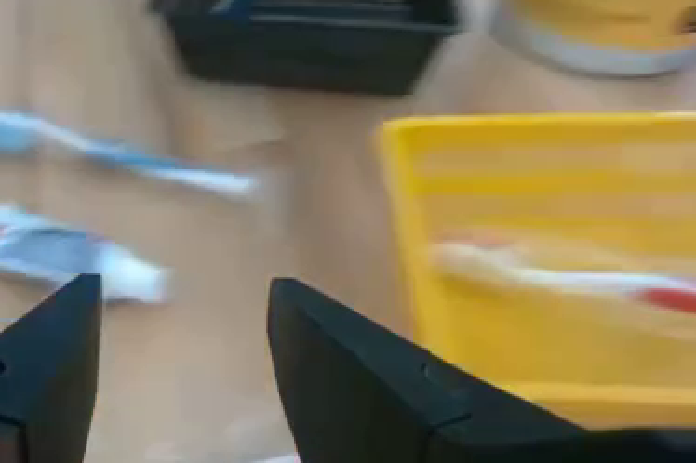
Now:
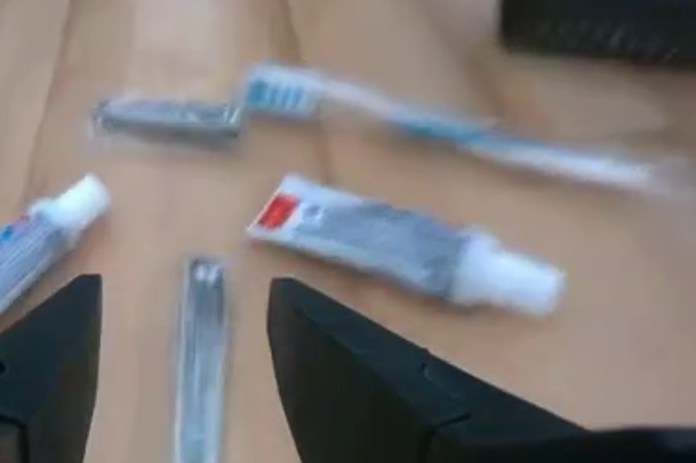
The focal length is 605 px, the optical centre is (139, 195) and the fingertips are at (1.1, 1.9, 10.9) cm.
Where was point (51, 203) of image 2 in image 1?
out of view
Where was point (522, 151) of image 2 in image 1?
[171, 173]
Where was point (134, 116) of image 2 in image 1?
out of view
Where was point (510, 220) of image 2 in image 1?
[158, 230]
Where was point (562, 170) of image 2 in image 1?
[197, 186]
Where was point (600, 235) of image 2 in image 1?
[213, 235]
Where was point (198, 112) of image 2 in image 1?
out of view
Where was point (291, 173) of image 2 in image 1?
[2, 203]
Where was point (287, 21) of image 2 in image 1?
[25, 61]
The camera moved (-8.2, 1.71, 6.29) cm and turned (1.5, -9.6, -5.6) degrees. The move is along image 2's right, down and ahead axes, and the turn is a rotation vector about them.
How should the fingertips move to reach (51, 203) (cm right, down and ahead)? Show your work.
Match in image 1: out of view, so can't triangulate
Depth by eye ≈ 24.0 cm
Right of the camera = (x − centre x) × depth ÷ focal length = (51 − 139) × 24.0 ÷ 605 = -3.5 cm
Down from the camera = (y − centre y) × depth ÷ focal length = (203 − 195) × 24.0 ÷ 605 = 0.3 cm
From the fingertips = (right, down, depth) − fingertips = (-3.5, 0.3, 24.0) − (1.1, 1.9, 10.9) = (-4.6, -1.6, 13.1) cm
If I closed now, would that point be between the fingertips? no
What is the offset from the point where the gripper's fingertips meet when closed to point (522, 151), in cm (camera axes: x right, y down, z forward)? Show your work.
Match in image 1: (171, 173)
Lens distortion: small
Without the rotation = (171, 173) rotated by (-1.5, 9.6, 5.6) degrees = (276, 197)
Shift in x = 276 − 522 = -246 px
Pixels from centre = 276 − 139 = 137 px
Depth = (focal length × move right − pixels from centre × move ahead) ÷ shift = (605 × (-8.2) − 137 × 6.29) ÷ (-246) = (-4961 − 861.73) ÷ (-246) = -5822.73 ÷ (-246) = 23.7 cm
Right of the camera = (x − centre x) × depth ÷ focal length = (522 − 139) × 23.7 ÷ 605 = 15.0 cm
Down from the camera = (y − centre y) × depth ÷ focal length = (151 − 195) × 23.7 ÷ 605 = -1.7 cm
From the fingertips = (right, down, depth) − fingertips = (15.0, -1.7, 23.7) − (1.1, 1.9, 10.9) = (13.9, -3.6, 12.8) cm
If I closed now, would that point be between the fingertips? no
